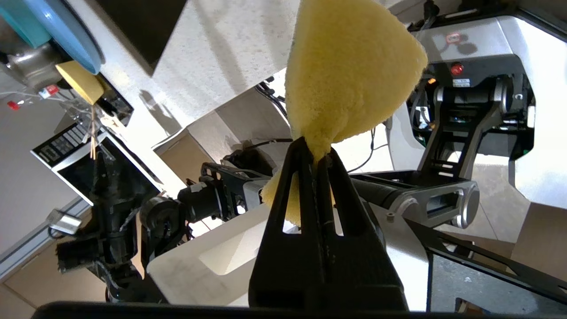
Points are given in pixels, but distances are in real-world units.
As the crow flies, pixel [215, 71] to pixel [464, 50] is 0.754 meters.
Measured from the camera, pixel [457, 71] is 0.820 meters away.
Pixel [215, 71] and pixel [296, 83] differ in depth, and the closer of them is pixel [296, 83].
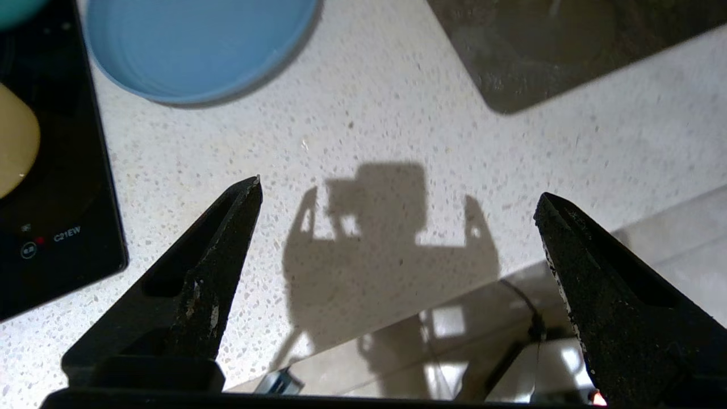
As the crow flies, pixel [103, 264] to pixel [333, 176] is 0.182 meters.
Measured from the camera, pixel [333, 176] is 0.270 meters away.
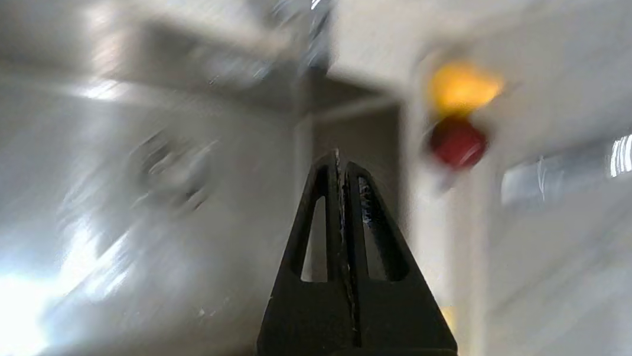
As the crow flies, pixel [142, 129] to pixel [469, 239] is 0.520 meters.
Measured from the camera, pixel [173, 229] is 0.555 meters away.
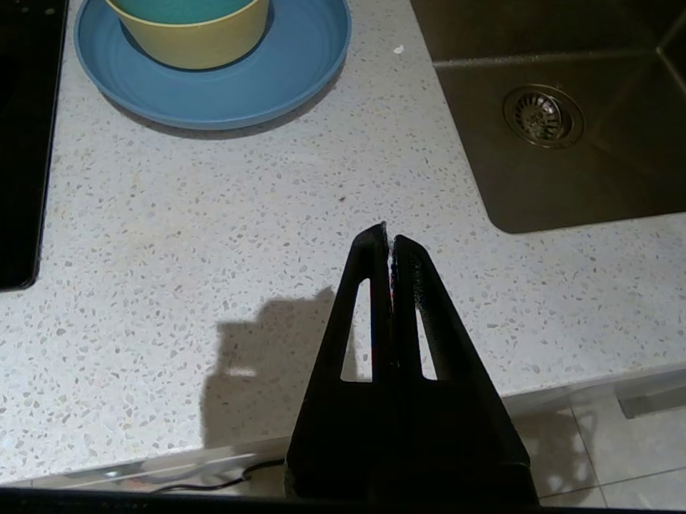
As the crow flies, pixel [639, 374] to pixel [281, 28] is 0.358 meters.
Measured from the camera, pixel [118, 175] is 0.310 meters away.
